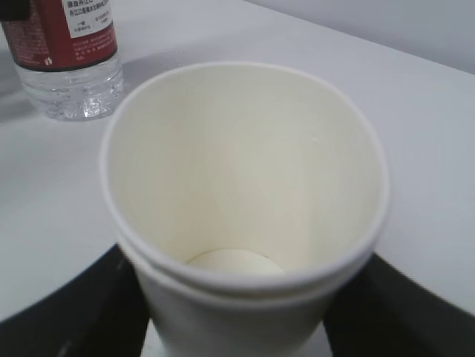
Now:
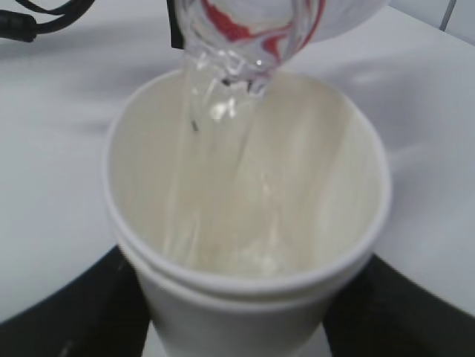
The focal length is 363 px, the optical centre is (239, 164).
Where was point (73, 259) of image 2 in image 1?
out of view
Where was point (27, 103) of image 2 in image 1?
out of view
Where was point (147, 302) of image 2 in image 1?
on the gripper
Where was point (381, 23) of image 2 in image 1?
out of view
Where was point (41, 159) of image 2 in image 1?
out of view
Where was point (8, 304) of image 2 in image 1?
out of view
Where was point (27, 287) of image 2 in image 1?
out of view
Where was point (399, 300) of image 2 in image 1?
on the gripper
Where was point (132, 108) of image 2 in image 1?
moved
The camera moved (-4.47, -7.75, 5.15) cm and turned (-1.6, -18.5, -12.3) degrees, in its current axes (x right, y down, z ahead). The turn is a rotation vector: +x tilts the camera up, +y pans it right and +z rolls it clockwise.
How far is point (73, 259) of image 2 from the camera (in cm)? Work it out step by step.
In image 1: out of view, so can't triangulate
Depth ≈ 20.3 cm
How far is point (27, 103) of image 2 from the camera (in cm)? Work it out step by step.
In image 1: out of view, so can't triangulate
Depth ≈ 33.0 cm
